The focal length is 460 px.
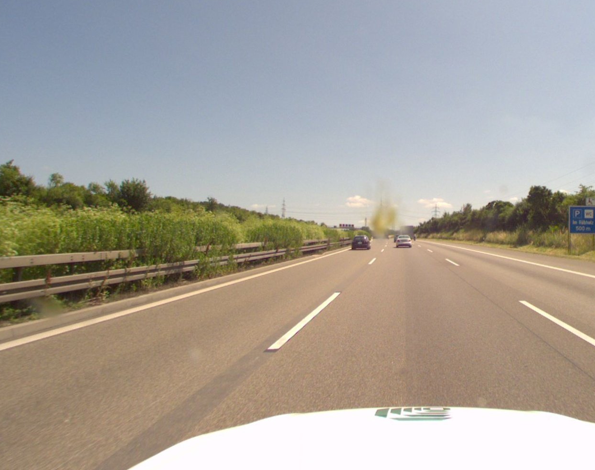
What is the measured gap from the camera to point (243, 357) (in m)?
6.20

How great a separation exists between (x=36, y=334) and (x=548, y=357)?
7855mm

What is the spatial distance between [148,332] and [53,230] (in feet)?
11.5

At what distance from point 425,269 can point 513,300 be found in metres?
9.44

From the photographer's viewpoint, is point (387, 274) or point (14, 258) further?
point (387, 274)

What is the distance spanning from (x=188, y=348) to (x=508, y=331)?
4653mm

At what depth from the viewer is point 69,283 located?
10517 mm

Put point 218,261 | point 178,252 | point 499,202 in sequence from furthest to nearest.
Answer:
point 499,202 > point 218,261 > point 178,252

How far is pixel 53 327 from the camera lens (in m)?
9.13

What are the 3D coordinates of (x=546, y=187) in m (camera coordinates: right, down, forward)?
(27.22, -5.15, 46.00)

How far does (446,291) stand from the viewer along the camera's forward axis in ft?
38.5

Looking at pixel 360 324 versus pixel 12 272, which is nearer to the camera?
pixel 360 324

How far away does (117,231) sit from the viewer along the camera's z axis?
12.3m

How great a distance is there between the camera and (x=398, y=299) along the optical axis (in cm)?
1073

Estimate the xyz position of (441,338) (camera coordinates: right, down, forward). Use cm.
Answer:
(209, 148, 639)

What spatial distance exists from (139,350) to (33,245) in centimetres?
428

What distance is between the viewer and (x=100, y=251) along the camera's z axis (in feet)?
39.4

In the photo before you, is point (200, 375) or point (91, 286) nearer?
point (200, 375)

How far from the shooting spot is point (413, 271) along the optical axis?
61.5 feet

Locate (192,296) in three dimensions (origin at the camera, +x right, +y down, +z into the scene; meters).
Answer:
(-2.49, 1.55, 12.80)

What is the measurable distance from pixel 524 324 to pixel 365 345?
2919mm

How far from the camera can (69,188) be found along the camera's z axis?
182ft

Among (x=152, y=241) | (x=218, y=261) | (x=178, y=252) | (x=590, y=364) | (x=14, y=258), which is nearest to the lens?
(x=590, y=364)
